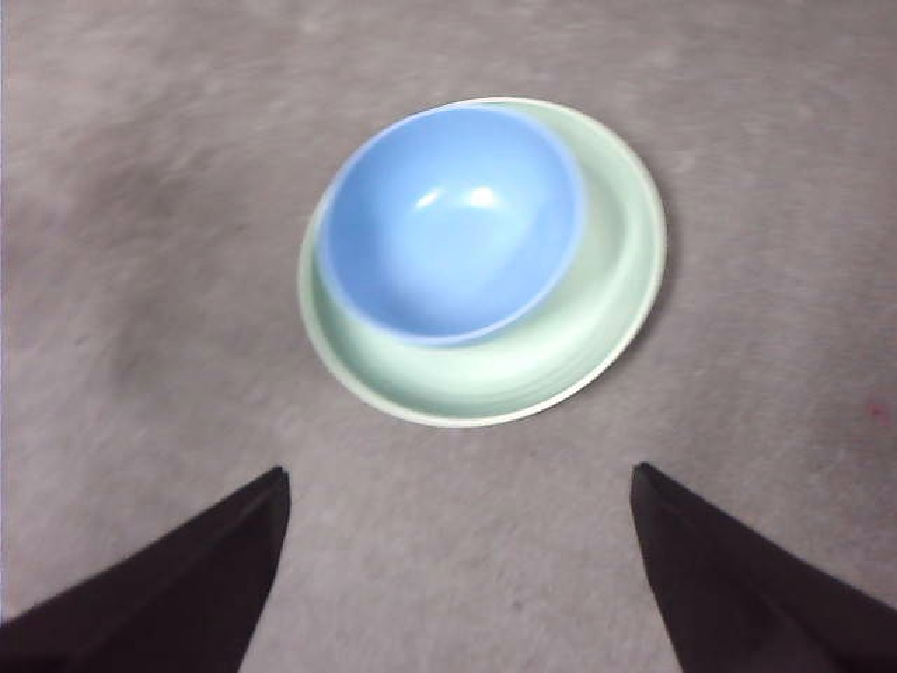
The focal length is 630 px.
Which side of the fingers is the blue bowl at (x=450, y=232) on, and how far over in cm? Positive means right.
Answer:
-0.6
Which way is the green plate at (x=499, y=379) from the gripper, left or right?
Answer:
right
